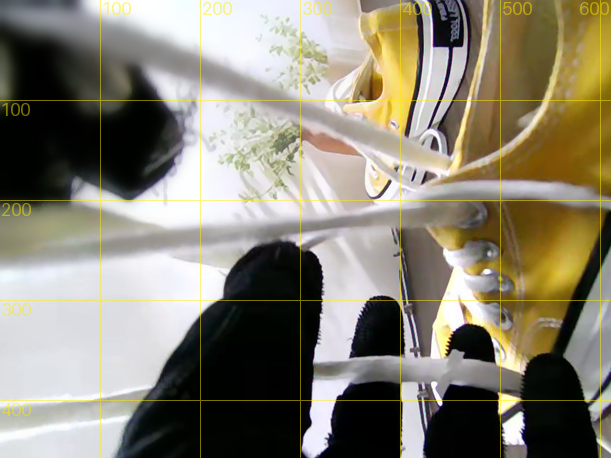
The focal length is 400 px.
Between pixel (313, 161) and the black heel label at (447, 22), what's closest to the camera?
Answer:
the black heel label at (447, 22)
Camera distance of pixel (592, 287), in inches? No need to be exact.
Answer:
about 4 inches
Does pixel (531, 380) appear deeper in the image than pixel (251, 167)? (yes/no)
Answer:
no
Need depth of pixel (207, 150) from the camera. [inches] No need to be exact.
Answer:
about 20 inches
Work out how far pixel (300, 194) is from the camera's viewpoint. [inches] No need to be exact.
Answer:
about 20 inches
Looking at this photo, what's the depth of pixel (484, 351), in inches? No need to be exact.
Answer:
about 4 inches
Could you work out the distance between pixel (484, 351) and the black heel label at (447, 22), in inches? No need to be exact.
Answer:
about 8 inches
